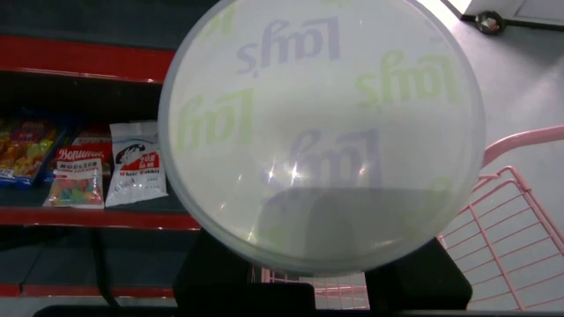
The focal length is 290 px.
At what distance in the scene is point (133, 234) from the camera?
102.2cm

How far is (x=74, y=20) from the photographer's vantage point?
1.221ft

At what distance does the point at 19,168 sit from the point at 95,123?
20.1 centimetres

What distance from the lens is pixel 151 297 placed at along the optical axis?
0.957m

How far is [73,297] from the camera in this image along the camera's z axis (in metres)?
0.949

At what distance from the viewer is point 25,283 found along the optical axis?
923 millimetres

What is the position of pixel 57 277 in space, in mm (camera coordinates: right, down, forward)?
(-708, 373, 937)

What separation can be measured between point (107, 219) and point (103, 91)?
1.114ft

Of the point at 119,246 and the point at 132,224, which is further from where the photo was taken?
the point at 119,246

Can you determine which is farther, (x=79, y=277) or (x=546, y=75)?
(x=546, y=75)

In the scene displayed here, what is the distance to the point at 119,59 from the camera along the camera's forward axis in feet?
1.160

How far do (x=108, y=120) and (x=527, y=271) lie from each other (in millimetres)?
1756

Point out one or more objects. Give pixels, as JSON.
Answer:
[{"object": "clear-lidded can", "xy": [322, 131]}]

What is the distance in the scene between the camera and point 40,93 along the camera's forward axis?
757 mm

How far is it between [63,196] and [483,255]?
5.206 feet

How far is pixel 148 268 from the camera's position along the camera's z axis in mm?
966

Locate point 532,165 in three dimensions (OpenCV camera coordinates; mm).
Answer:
(1603, 16, 1786)
